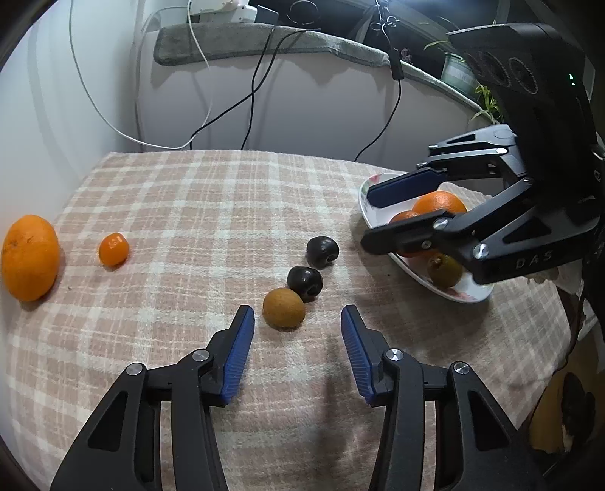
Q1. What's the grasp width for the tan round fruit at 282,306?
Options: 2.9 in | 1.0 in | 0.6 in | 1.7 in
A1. 1.0 in

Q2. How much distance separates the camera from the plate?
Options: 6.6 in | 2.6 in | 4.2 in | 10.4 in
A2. 6.6 in

